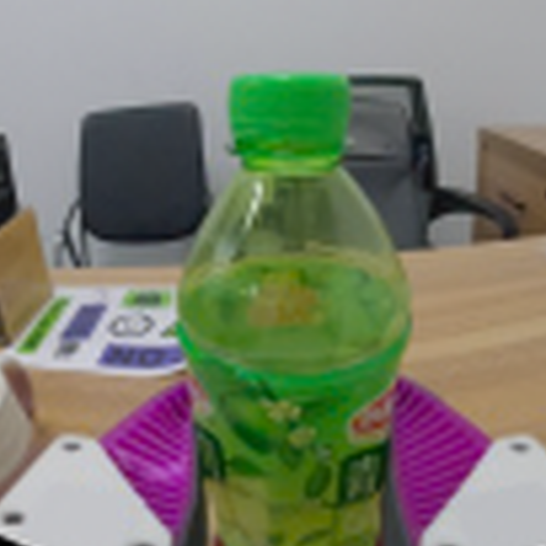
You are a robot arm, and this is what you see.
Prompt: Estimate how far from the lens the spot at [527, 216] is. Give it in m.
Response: Approximately 0.963 meters.

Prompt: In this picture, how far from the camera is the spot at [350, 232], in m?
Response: Approximately 0.094 meters.

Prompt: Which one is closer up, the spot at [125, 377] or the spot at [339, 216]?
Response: The spot at [339, 216].

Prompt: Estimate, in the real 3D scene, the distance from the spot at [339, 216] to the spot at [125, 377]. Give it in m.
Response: Approximately 0.275 meters.

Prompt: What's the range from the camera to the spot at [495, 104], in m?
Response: Approximately 1.473 meters.

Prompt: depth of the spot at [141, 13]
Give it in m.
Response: Approximately 1.311 meters.

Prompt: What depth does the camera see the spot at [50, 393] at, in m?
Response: Approximately 0.304 meters.

